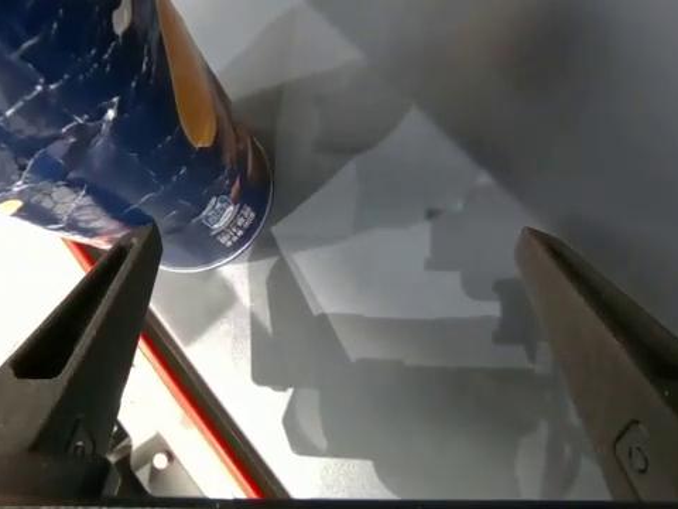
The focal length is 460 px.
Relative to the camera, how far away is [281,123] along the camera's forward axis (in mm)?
210

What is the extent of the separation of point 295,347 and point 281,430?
33mm

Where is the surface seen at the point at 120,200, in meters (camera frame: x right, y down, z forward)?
(-0.055, -0.014, 0.112)

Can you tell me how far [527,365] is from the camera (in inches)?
7.24

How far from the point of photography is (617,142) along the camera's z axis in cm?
20.2

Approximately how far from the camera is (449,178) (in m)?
0.201

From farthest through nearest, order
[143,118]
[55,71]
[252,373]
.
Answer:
[252,373] > [143,118] > [55,71]

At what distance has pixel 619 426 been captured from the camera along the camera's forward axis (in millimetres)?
87

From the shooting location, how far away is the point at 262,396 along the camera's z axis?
7.31 inches

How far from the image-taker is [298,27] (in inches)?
8.63

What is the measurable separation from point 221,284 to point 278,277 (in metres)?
0.025

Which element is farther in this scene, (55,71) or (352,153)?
(352,153)

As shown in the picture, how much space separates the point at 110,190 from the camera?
0.107 m

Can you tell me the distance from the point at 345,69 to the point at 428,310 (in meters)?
0.115

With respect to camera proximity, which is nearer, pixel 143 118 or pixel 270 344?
pixel 143 118

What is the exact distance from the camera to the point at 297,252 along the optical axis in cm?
19.7

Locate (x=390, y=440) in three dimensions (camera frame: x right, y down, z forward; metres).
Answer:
(0.019, 0.071, 0.180)

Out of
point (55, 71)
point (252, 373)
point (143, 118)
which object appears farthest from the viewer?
point (252, 373)

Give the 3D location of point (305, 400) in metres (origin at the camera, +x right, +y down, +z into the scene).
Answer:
(-0.014, 0.058, 0.185)

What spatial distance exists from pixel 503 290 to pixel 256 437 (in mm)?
115

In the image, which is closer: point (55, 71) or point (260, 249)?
point (55, 71)

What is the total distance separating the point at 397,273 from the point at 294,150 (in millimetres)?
71

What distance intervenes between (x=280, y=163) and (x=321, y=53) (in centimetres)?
5.7
